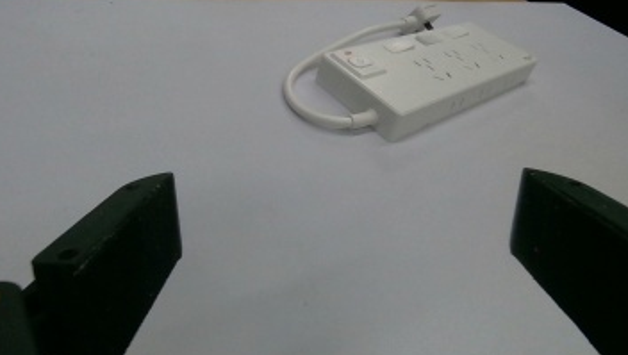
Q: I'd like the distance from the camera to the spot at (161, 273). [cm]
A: The depth of the spot at (161, 273) is 8.7 cm.
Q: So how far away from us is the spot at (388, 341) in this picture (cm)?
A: The camera sees the spot at (388, 341) at a depth of 17.4 cm.
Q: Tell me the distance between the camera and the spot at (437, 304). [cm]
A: The spot at (437, 304) sits 19.3 cm from the camera.
